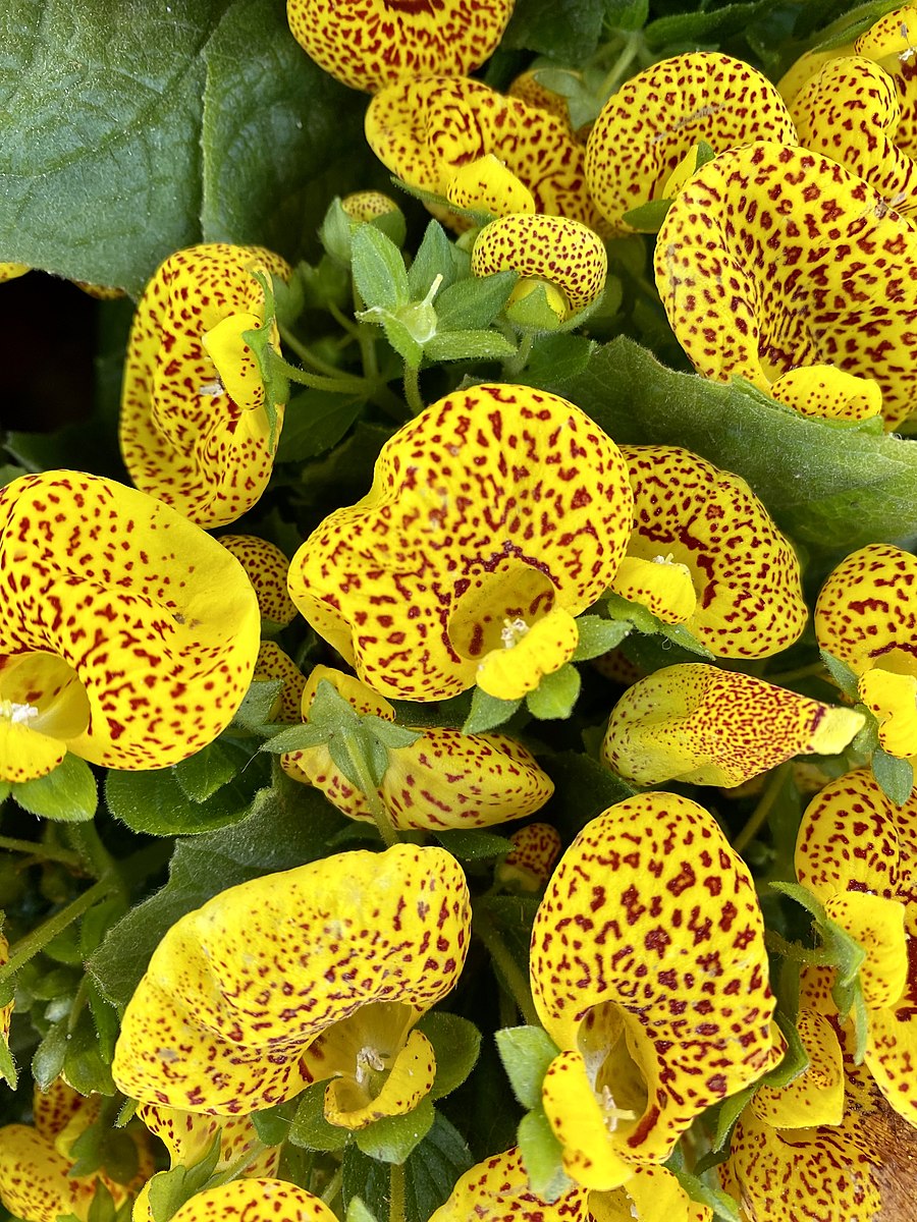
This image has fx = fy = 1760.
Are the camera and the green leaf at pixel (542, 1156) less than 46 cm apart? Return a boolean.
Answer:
True
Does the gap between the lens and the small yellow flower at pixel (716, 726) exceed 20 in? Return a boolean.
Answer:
False
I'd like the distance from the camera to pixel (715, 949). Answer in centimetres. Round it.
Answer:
20 cm.
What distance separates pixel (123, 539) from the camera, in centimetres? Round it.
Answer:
21 cm.
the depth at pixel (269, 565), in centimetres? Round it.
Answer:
24 cm.
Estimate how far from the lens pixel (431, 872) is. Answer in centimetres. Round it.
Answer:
20 cm.
